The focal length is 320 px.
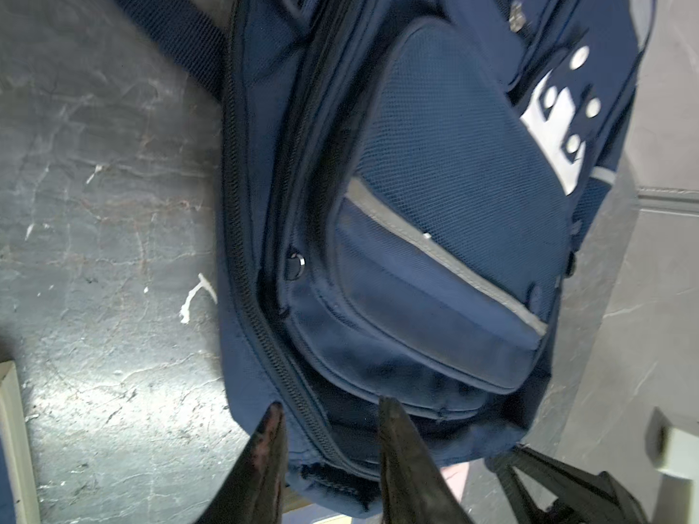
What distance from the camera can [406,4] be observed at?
0.15 m

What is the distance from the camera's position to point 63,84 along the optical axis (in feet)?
0.38

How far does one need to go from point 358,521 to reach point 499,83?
32.0 centimetres

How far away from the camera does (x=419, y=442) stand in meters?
0.08

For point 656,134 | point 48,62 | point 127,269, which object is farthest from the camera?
point 656,134

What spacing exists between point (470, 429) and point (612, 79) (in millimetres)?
300

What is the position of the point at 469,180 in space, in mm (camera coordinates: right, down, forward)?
(72, -47, 198)

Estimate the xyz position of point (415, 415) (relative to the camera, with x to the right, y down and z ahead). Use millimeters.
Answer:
(40, 89, 210)

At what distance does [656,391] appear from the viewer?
2.090 feet

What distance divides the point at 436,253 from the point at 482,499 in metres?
0.45

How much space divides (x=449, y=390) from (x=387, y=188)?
0.464ft

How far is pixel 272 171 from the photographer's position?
0.437 ft

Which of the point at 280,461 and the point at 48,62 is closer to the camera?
the point at 280,461

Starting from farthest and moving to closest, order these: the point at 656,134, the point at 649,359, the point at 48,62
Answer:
the point at 649,359 > the point at 656,134 > the point at 48,62

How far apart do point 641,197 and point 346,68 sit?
2.555 feet

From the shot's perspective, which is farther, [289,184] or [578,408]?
[578,408]

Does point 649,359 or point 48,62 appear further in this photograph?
point 649,359

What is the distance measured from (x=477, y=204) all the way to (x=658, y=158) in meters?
0.59

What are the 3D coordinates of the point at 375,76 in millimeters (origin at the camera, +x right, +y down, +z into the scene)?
(11, -78, 140)

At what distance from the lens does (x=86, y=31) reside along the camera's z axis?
0.378 feet

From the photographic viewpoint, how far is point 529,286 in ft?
0.86

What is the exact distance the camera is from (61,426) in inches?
5.67

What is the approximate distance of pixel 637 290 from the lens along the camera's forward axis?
679 mm
